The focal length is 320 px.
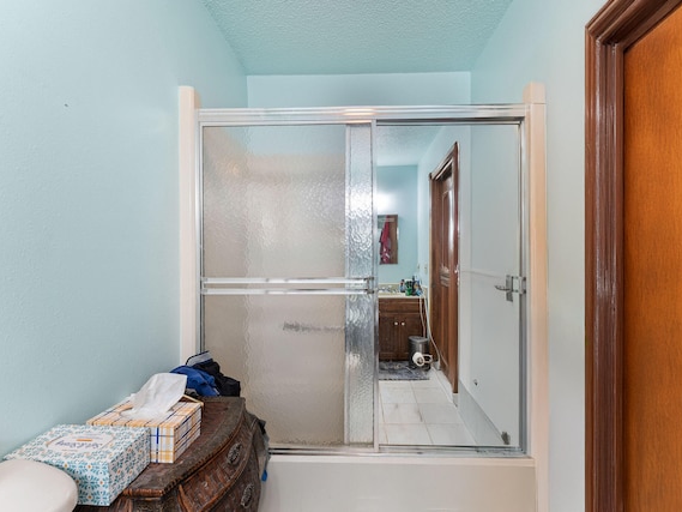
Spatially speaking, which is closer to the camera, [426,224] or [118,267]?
[118,267]

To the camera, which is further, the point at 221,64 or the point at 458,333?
the point at 458,333

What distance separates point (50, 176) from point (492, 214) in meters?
1.96

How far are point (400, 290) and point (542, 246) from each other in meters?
2.74

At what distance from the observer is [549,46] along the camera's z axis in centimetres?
135

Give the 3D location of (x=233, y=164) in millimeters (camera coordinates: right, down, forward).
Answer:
(-556, -471, 1697)

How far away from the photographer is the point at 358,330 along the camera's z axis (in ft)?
5.39

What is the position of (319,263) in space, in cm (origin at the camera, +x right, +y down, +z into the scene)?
(-11, 4, 166)

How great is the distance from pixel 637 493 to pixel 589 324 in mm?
514

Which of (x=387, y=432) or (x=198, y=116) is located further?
(x=387, y=432)

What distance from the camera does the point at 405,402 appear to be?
8.69 ft

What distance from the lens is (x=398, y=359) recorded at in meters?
3.65

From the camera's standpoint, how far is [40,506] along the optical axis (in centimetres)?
59

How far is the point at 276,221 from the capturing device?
65.6 inches

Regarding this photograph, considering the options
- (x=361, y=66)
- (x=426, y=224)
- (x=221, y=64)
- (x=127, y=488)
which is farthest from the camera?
(x=426, y=224)

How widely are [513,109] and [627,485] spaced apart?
4.96 ft

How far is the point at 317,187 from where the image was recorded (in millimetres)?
1658

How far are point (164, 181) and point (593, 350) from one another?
1.78m

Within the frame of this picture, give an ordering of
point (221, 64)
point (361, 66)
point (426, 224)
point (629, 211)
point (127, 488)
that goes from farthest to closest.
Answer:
1. point (426, 224)
2. point (361, 66)
3. point (221, 64)
4. point (629, 211)
5. point (127, 488)

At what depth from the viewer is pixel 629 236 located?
1001 millimetres

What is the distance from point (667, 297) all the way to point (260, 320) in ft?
5.10

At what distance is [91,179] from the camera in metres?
1.02

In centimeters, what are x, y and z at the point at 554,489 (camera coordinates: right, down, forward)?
(90, 98, 134)
